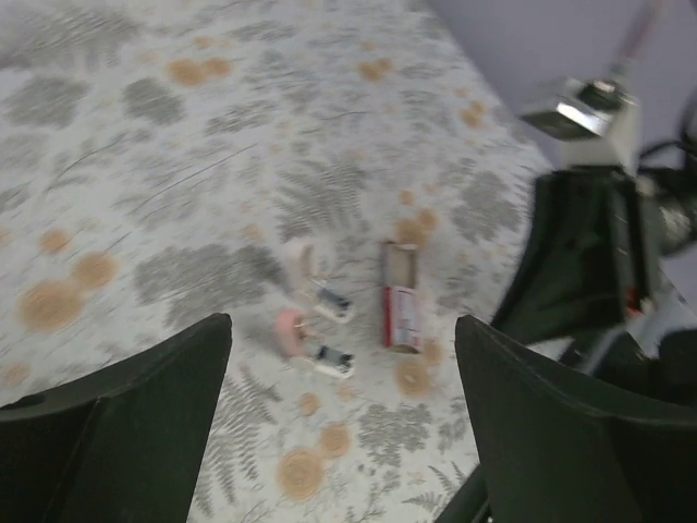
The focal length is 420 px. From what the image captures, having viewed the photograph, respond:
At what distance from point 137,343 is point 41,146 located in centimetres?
19.7

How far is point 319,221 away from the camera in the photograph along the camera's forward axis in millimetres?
465

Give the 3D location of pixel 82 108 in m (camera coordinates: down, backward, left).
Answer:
(-0.151, -0.398, 0.256)

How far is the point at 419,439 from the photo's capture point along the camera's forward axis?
412mm

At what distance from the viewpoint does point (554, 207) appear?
11.30 inches

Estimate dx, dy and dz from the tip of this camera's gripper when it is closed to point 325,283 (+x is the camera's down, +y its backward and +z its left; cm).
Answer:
(-0.2, -28.6, 2.3)

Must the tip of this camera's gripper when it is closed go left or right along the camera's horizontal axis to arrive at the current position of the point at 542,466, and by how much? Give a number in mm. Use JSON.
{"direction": "right", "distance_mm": 41}

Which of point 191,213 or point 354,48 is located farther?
point 354,48

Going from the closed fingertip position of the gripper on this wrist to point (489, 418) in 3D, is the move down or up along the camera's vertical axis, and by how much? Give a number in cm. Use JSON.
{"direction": "down", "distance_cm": 2.2}

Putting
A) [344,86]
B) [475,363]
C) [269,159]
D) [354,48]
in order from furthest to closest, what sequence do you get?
[354,48] → [344,86] → [269,159] → [475,363]

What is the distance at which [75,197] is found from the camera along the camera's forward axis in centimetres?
36.3

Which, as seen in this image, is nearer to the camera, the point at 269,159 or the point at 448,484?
the point at 448,484

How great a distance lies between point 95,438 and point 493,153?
68.5 centimetres

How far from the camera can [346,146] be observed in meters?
0.530

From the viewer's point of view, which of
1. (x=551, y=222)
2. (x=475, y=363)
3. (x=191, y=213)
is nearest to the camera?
(x=475, y=363)

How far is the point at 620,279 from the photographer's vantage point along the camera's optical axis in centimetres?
26.2

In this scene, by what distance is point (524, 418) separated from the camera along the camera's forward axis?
0.091m

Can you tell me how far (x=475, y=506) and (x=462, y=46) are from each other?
749 millimetres

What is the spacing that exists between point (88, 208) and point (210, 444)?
0.740 ft

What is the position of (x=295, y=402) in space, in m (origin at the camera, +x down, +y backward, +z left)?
(0.120, -0.374, 0.049)

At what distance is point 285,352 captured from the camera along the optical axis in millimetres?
388

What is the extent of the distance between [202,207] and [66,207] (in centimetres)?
11.1

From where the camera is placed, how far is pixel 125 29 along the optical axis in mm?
457

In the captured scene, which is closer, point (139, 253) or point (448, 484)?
point (139, 253)

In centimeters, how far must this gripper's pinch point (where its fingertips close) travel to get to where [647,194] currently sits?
21.5

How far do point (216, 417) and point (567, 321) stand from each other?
0.902ft

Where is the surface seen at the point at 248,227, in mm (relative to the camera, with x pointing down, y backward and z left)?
(-40, -424, 102)
